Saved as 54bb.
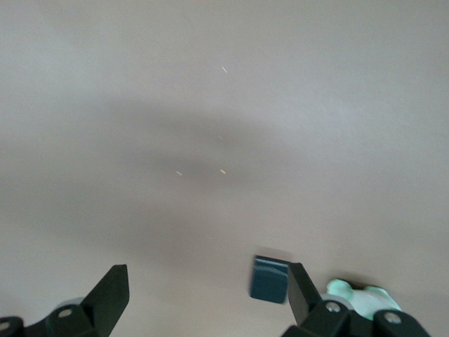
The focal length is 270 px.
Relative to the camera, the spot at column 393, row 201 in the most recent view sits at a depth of 46.1 cm.
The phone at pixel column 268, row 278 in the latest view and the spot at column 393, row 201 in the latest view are 26.1 cm apart.
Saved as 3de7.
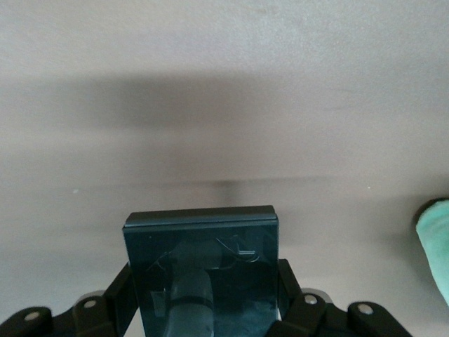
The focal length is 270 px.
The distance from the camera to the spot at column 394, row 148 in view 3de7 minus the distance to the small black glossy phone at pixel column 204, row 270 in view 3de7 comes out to 4.8 cm.
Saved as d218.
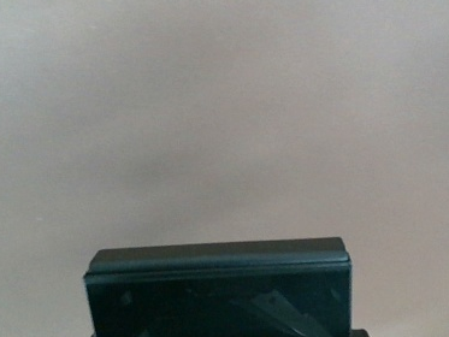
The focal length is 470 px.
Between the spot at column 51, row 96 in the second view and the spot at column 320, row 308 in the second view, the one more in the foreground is the spot at column 320, row 308 in the second view.
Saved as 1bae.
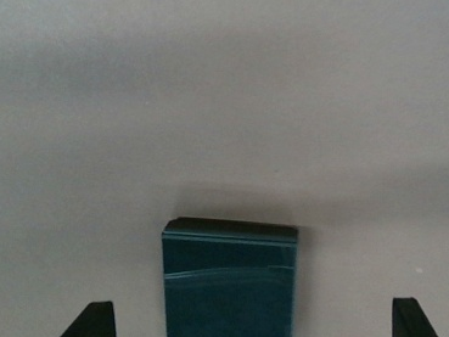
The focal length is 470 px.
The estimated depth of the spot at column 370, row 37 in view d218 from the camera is 31.1 cm.
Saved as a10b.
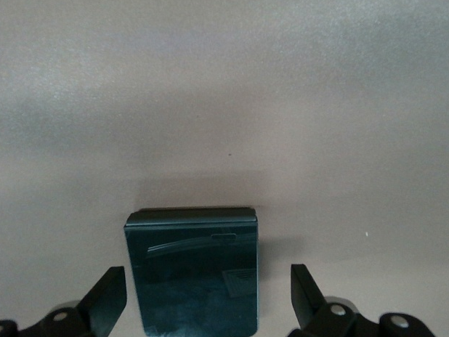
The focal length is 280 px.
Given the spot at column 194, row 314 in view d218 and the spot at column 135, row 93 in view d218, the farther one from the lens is the spot at column 135, row 93 in view d218.
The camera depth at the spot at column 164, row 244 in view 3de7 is 12.3 cm.
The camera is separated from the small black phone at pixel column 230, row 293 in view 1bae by 25.2 cm.
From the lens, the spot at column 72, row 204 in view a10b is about 16.1 cm away.
